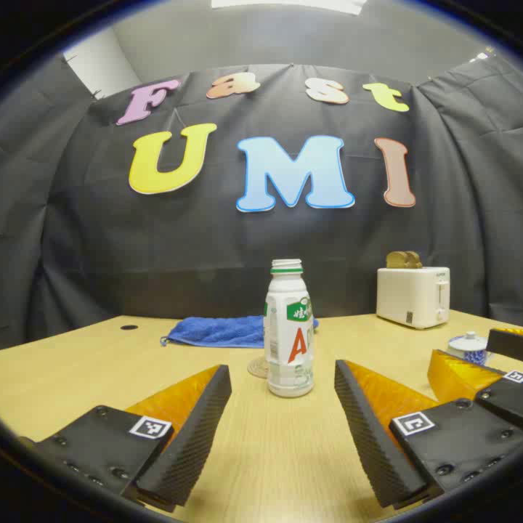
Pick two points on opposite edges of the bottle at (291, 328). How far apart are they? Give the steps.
Physical size ≈ 6.0 cm
Opposite edges: (264, 328), (314, 328)
Size in pixels = 314 - 264 = 50 px
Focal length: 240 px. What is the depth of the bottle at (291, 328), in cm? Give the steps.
Depth = focal length × physical size / size in pixels = 240 × 6.0 / 50 = 28.8 cm
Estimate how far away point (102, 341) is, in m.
0.437
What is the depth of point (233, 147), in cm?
68.1
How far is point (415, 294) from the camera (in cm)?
51.7
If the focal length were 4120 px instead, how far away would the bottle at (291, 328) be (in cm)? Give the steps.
Depth = focal length × physical size / size in pixels = 4120 × 6.0 / 50 = 494.4 cm
